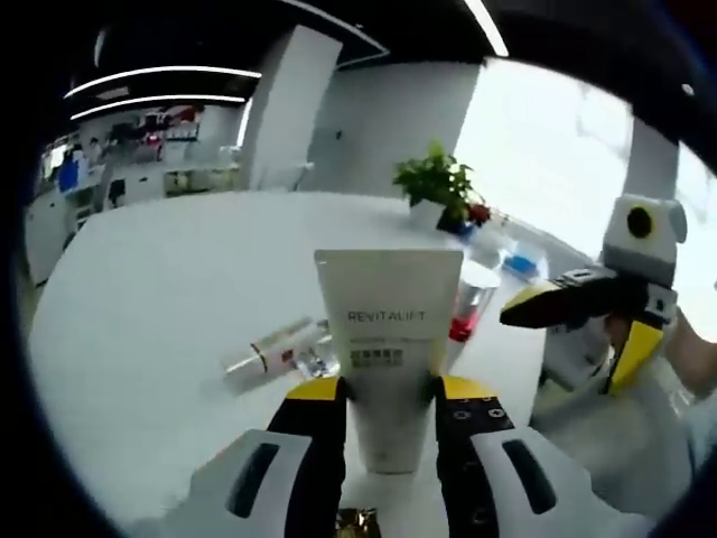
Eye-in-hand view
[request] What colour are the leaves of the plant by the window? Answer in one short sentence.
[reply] The leaves are green.
[request] What is the distance between the spot at column 439, row 179 and the white tube marked REVITALIFT at column 389, row 325, measured point to point?
[reply] ~919 mm
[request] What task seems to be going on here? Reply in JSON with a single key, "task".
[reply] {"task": "gripping a tube and holding it over a table"}
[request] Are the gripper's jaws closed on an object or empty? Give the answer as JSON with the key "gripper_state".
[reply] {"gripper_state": "closed on an object"}
[request] Which is the closer of the two, the white tube marked REVITALIFT at column 389, row 325 or the small white tube at column 269, row 350?
[reply] the white tube marked REVITALIFT
[request] What's the distance from my viewpoint to the spot at pixel column 326, row 337?
[reply] ~286 mm
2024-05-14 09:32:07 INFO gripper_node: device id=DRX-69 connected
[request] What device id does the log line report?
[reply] DRX-69
[request] Tell me the distance from the viewpoint to the spot at column 439, row 179.
[reply] ~880 mm
